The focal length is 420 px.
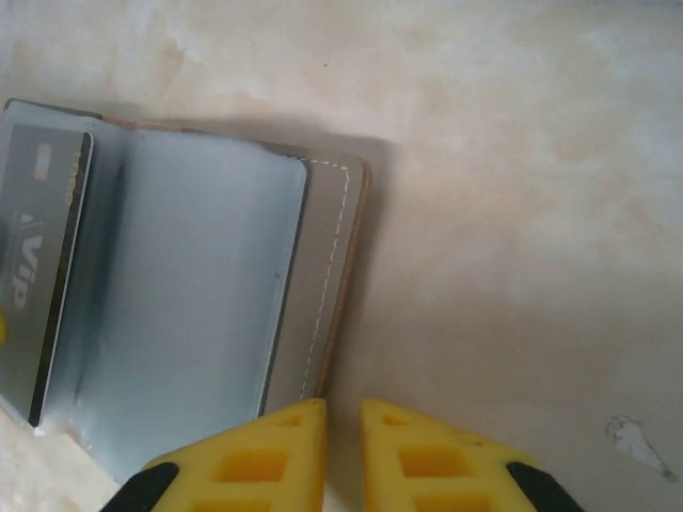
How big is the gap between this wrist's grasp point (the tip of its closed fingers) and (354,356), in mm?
14

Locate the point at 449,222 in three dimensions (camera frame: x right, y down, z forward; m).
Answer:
(0.023, -0.008, 0.088)

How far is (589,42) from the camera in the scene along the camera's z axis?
7.8 cm

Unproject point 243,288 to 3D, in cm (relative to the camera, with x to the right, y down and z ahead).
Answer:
(-2.2, 0.6, 9.5)

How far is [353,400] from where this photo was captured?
9.6cm

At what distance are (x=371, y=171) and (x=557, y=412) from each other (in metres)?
0.062

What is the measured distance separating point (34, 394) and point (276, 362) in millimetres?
79

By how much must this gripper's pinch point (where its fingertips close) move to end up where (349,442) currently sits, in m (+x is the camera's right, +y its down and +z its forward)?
(0.001, 0.006, 0.003)

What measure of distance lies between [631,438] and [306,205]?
7.5 cm

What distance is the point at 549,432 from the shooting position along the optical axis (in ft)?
0.258

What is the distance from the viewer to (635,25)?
7.5 cm

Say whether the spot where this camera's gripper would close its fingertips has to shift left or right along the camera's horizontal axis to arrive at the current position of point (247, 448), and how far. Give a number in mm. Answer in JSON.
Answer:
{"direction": "left", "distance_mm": 17}

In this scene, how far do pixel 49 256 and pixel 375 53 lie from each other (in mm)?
104

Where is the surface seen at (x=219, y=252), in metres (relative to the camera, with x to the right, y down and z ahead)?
(-0.028, -0.002, 0.098)

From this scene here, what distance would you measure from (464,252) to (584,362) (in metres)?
0.030

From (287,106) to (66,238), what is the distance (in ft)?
0.233

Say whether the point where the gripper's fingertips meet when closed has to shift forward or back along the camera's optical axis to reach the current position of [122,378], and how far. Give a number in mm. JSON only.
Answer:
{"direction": "forward", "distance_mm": 19}

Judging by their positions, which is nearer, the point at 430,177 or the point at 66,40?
the point at 430,177

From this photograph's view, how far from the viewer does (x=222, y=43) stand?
0.117 m

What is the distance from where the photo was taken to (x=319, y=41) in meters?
0.103

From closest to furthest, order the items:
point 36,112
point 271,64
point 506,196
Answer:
point 506,196
point 271,64
point 36,112

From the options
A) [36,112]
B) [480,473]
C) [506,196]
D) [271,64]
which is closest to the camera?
[480,473]

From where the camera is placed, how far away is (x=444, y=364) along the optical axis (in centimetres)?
8.7

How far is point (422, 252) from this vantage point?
0.296 ft

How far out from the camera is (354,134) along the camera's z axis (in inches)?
3.86

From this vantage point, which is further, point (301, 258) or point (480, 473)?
point (301, 258)

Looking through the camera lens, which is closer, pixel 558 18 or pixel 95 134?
pixel 558 18
